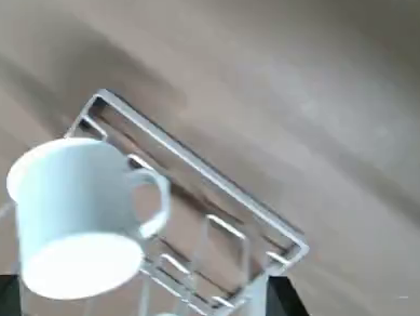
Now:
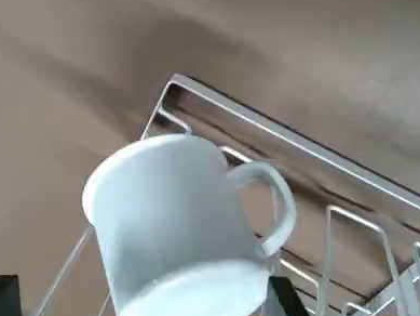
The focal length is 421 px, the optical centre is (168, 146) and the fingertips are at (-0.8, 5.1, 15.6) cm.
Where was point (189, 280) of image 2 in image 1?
[80, 242]
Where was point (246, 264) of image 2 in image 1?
[126, 238]
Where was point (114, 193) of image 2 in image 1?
[36, 175]
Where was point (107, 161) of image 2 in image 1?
[33, 151]
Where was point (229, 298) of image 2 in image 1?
[107, 261]
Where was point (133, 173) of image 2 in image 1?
[53, 163]
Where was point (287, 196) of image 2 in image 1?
[166, 197]
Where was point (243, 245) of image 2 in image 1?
[123, 224]
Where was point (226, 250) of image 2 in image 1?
[109, 225]
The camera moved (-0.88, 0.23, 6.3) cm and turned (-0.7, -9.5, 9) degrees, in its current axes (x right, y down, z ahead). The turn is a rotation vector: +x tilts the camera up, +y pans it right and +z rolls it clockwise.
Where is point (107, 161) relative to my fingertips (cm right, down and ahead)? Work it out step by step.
In image 1: (33, 151)
Lens distortion: small
Without the rotation = (33, 151) rotated by (0.7, 9.5, -9) degrees = (108, 161)
Shift in x = 108 - 107 = 1 px, too small to triangulate
Depth by eye ≈ 19.8 cm
Right of the camera = (x - centre x) · depth / focal length = (107 - 168) · 19.8 / 421 = -2.9 cm
Down from the camera = (y - centre y) · depth / focal length = (161 - 146) · 19.8 / 421 = 0.7 cm
Offset = (right, down, depth) - fingertips = (-2.9, 0.7, 19.8) - (-0.8, 5.1, 15.6) = (-2.1, -4.4, 4.2) cm
Between the fingers? no
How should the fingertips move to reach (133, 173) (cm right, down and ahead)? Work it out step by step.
In image 1: (53, 163)
Lens distortion: small
Without the rotation = (53, 163) rotated by (0.7, 9.5, -9) degrees = (129, 169)
Shift in x = 129 - 133 = -4 px, too small to triangulate
Depth by eye ≈ 18.6 cm
Right of the camera = (x - centre x) · depth / focal length = (133 - 168) · 18.6 / 421 = -1.5 cm
Down from the camera = (y - centre y) · depth / focal length = (173 - 146) · 18.6 / 421 = 1.2 cm
Offset = (right, down, depth) - fingertips = (-1.5, 1.2, 18.6) - (-0.8, 5.1, 15.6) = (-0.7, -3.9, 3.0) cm
Between the fingers? no
